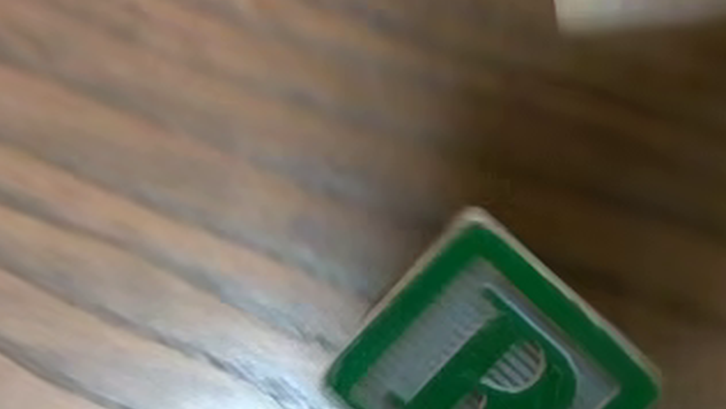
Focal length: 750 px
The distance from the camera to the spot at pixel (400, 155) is 12 centimeters.
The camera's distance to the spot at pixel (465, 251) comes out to 9 centimeters.
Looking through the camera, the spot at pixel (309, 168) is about 12 centimeters away.
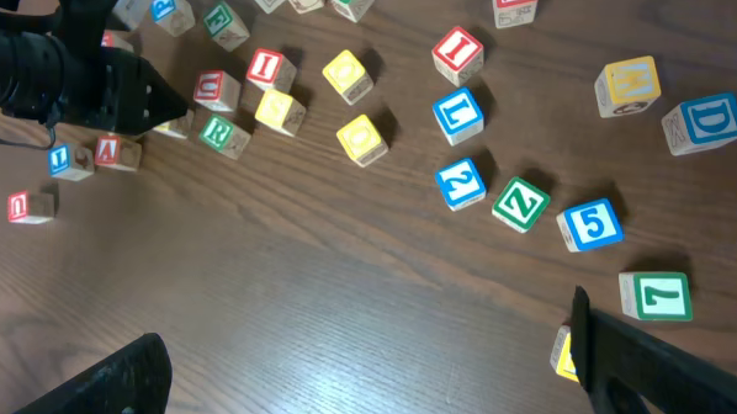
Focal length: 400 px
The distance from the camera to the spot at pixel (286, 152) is 38 centimeters.
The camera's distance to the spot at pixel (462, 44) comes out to 32 centimeters.
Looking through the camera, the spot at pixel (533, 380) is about 30 centimeters away.
